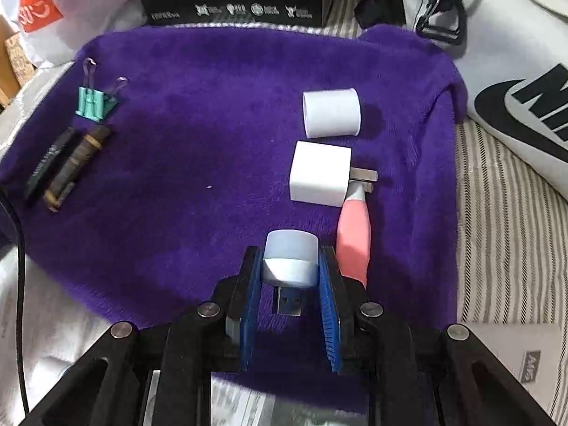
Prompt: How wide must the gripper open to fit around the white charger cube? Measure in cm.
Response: Somewhere near 2.8 cm.

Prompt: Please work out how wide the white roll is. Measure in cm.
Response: Close to 3.3 cm.

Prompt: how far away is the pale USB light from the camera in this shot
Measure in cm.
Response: It's about 10.8 cm away.

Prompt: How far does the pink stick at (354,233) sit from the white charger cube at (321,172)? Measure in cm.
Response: 3.3 cm or so.

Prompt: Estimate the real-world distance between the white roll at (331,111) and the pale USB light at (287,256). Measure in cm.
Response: Roughly 8.9 cm in a straight line.

